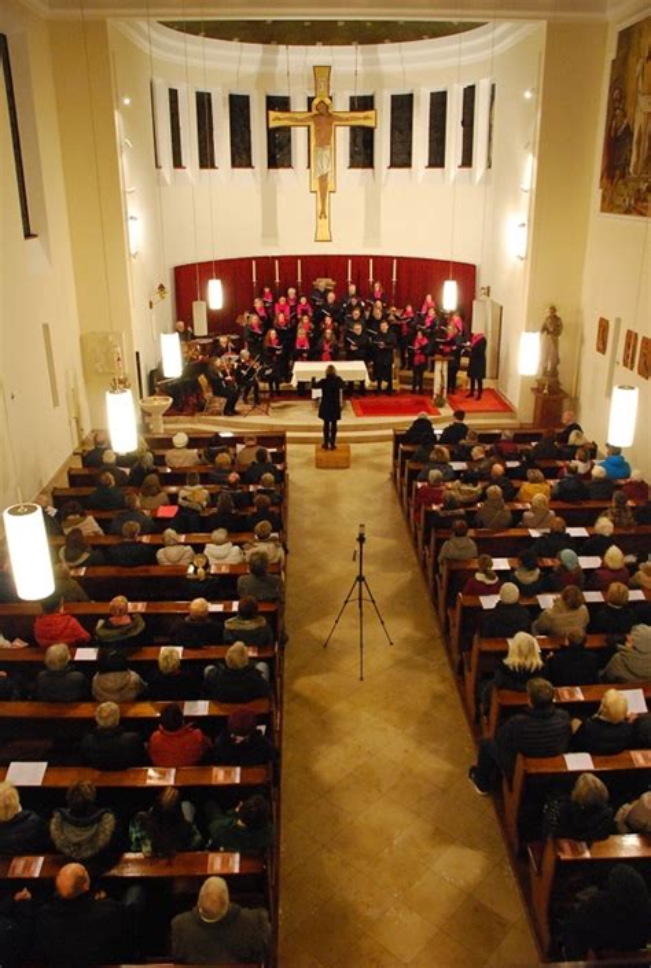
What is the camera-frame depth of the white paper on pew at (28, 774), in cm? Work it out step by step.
Edges: (5, 773), (45, 773)
Actual size across the view: about 24.1 cm
Size in the image = 45 - 5 = 40 px
Focal length: about 830 px
Depth = focal length * actual size / size in the image = 830 * 24.1 / 40 = 500.1 cm
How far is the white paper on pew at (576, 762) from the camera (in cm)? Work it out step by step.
Edges: (564, 763), (593, 761)
Actual size across the view: about 17.4 cm
Size in the image = sqrt((593 - 564)^2 + (763 - 761)^2) = 29 px
Depth = focal length * actual size / size in the image = 830 * 17.4 / 29 = 498.0 cm
